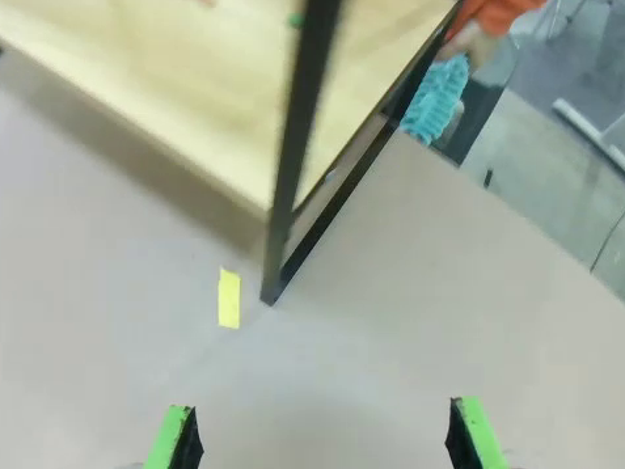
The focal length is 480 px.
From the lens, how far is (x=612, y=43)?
1.455 m

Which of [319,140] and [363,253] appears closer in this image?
[319,140]

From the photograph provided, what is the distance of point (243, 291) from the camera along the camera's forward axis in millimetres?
354

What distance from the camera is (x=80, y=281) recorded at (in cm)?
35.0

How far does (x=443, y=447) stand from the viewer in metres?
0.324

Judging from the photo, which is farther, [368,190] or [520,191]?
[520,191]

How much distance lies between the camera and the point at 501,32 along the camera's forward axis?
0.539 metres

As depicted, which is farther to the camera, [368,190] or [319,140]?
[368,190]

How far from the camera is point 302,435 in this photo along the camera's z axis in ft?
1.061

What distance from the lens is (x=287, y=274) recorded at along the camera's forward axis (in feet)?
1.160

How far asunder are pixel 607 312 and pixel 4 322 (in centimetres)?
51.7

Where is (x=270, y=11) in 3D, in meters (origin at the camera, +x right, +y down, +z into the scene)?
(-0.021, -0.120, 0.238)

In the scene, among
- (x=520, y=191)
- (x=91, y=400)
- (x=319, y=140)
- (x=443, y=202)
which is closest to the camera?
(x=319, y=140)

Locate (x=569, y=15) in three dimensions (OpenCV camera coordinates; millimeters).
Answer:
(921, -795, 1416)

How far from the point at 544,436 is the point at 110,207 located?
0.400 m

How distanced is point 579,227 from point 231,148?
4.478 ft

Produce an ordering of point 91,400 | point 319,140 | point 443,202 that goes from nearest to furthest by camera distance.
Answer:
point 319,140
point 91,400
point 443,202

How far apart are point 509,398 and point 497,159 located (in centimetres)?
113.2

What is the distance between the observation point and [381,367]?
34.2 cm

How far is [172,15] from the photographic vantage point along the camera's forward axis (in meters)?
0.236

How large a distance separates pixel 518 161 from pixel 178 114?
4.345ft

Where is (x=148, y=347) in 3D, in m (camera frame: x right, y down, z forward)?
(-0.123, 0.084, 0.337)

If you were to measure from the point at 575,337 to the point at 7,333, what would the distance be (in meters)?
0.474
